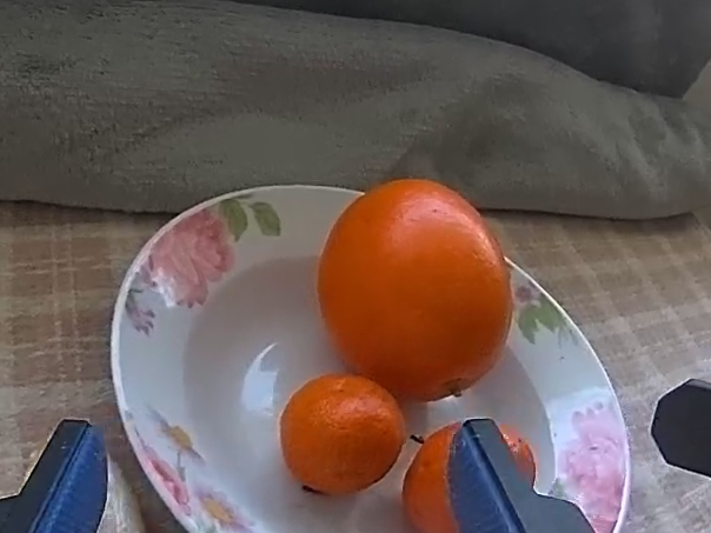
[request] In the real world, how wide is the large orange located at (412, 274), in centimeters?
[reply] About 6.2 cm
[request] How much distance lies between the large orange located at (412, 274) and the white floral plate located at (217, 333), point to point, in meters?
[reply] About 0.067 m
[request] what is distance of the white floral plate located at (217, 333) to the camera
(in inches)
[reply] About 9.4 in
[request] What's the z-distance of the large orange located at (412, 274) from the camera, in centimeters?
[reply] About 22.1 cm
